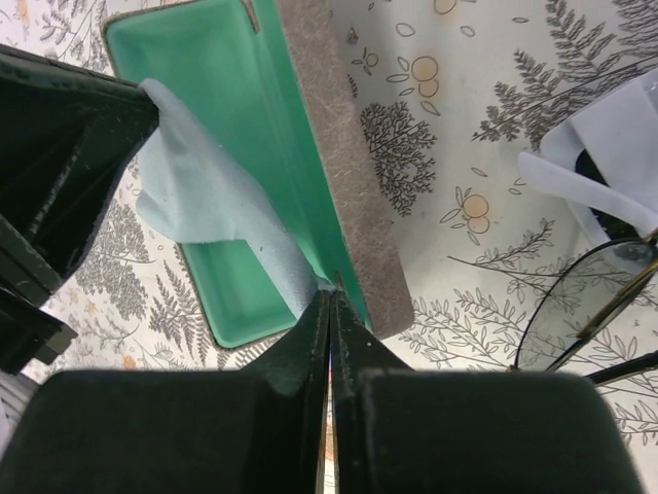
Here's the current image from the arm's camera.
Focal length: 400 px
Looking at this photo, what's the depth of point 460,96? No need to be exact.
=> 0.16 meters
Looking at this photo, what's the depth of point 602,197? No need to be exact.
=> 0.12 meters
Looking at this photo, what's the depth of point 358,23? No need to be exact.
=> 0.17 meters
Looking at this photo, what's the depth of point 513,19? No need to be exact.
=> 0.14 meters
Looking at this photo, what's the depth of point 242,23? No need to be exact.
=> 0.19 meters
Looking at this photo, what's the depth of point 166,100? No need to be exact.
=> 0.15 meters
